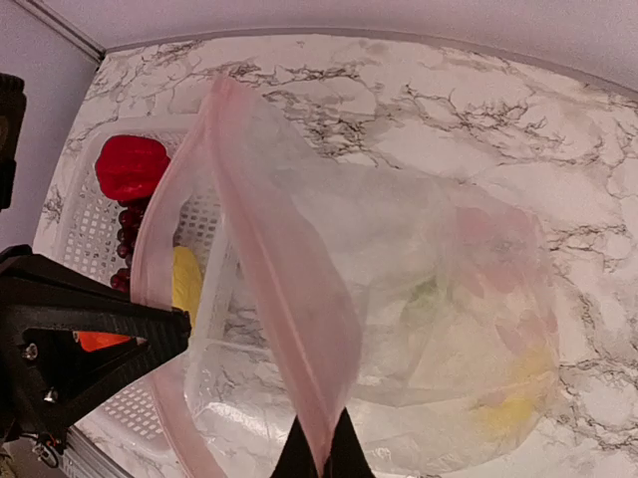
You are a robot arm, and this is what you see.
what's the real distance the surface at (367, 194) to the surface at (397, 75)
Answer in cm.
16.3
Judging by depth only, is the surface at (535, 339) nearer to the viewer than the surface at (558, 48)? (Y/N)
Y
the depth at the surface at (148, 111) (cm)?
49.7
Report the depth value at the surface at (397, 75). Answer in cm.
37.8
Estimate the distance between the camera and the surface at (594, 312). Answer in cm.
26.6
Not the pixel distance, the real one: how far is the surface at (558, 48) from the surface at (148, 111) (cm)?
60.8
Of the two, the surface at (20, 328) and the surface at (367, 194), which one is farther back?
surface at (367, 194)
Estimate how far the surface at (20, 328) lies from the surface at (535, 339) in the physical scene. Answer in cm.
36.6
